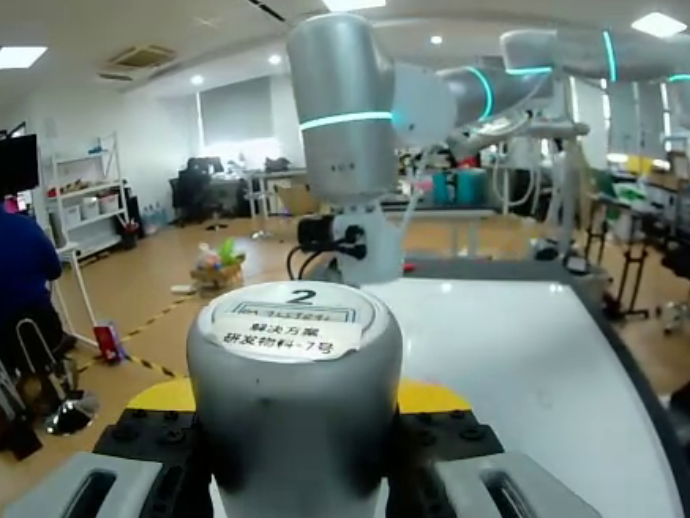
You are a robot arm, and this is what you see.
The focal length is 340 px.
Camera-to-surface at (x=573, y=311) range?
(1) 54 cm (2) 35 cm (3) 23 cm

(1) 54 cm

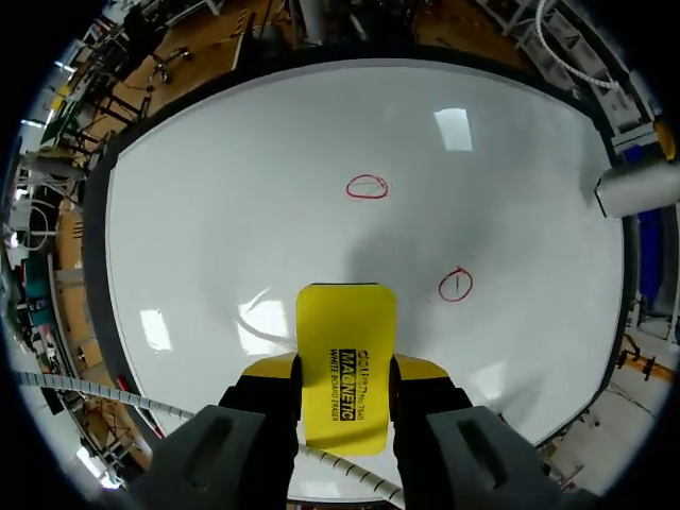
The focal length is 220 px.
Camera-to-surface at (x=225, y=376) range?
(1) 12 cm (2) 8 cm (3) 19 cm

(3) 19 cm

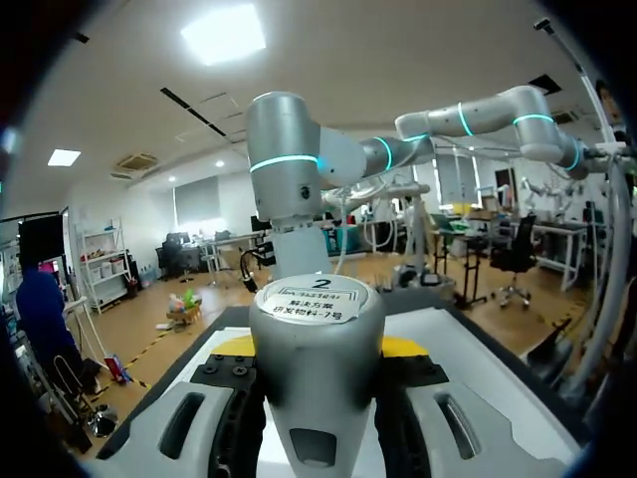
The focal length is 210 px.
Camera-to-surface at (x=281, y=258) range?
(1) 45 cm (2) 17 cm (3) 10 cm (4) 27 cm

(4) 27 cm

